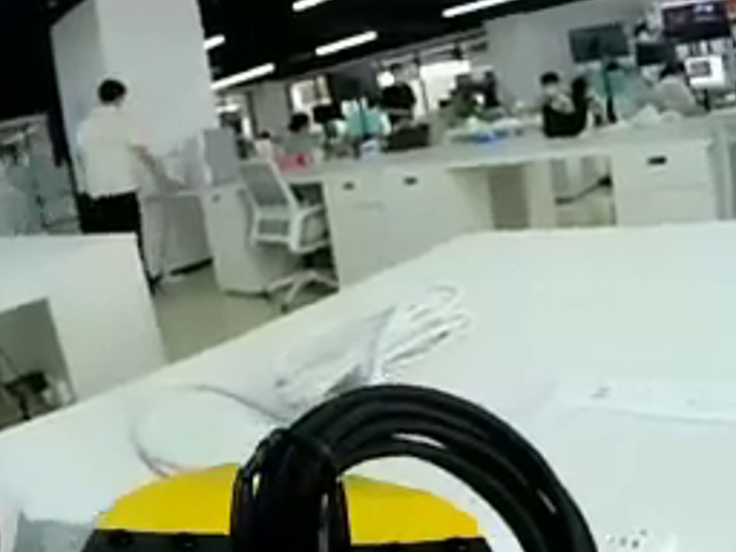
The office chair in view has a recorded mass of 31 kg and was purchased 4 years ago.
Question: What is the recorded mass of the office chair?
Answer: The recorded mass of the office chair is 31 kg.

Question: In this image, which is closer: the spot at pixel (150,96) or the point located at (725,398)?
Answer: The point located at (725,398) is closer.

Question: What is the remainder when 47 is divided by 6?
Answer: The remainder is 5.

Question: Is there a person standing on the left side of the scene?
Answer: Yes, there is.

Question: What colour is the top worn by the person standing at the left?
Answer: The top is white.

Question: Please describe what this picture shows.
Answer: The picture shows an open-plan office with people and white desks in the background, and a black coiled cable and a yellow and black object in front of a white table.

